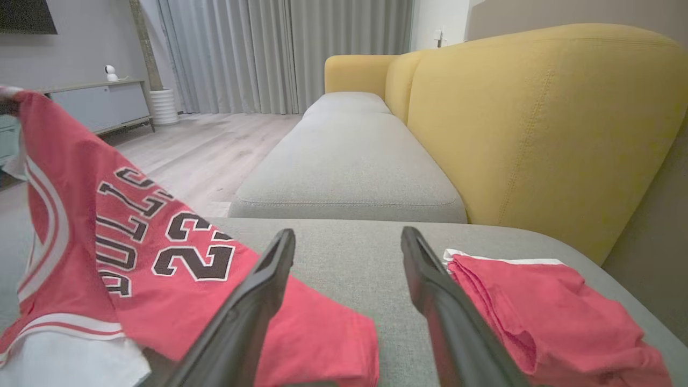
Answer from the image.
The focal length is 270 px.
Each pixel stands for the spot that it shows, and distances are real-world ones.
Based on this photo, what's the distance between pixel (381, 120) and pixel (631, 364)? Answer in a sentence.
The estimated distance from pixel (631, 364) to pixel (381, 120) is 1.22 m.
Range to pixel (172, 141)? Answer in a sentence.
The z-distance from the camera to pixel (172, 141) is 2.36 m.
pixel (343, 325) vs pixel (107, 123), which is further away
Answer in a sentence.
Between pixel (343, 325) and pixel (107, 123), the object deeper in the scene is pixel (107, 123).
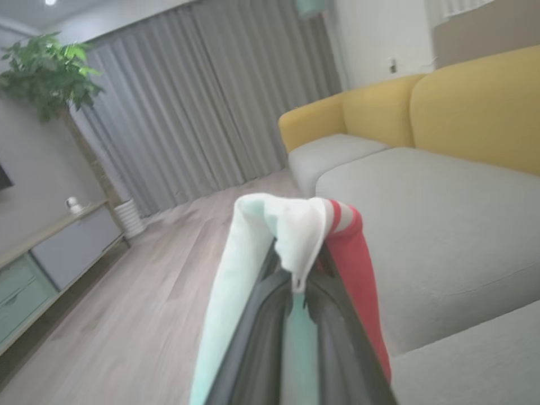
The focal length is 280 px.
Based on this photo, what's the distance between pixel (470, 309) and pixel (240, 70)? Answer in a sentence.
The estimated distance from pixel (240, 70) to pixel (470, 309) is 3.43 m.
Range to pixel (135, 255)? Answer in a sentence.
The z-distance from the camera to pixel (135, 255) is 2.48 m.
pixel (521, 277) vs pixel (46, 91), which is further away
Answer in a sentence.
Between pixel (521, 277) and pixel (46, 91), the object deeper in the scene is pixel (46, 91).
